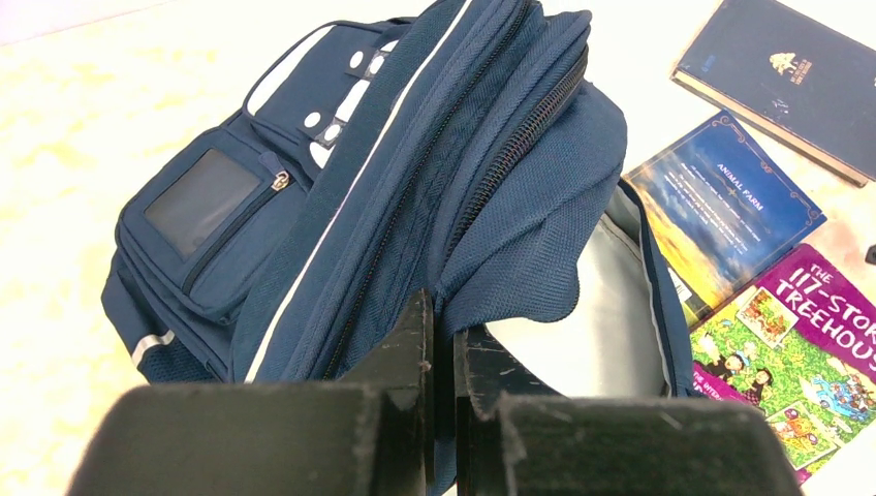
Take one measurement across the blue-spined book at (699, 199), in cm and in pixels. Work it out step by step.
Physical span ≈ 14.4 cm
Edges: (661, 152), (759, 273)
Span in the image = √((759 - 661)² + (273 - 152)²) = 156 px
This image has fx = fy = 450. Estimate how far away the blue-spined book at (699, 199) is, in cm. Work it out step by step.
Depth = focal length × physical span / span in the image = 450 × 14.4 / 156 = 41.5 cm
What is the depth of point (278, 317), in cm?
16.4
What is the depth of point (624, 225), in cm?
41.4
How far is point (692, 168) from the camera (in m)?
0.44
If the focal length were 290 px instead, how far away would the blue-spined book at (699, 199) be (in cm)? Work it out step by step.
Depth = focal length × physical span / span in the image = 290 × 14.4 / 156 = 26.8 cm
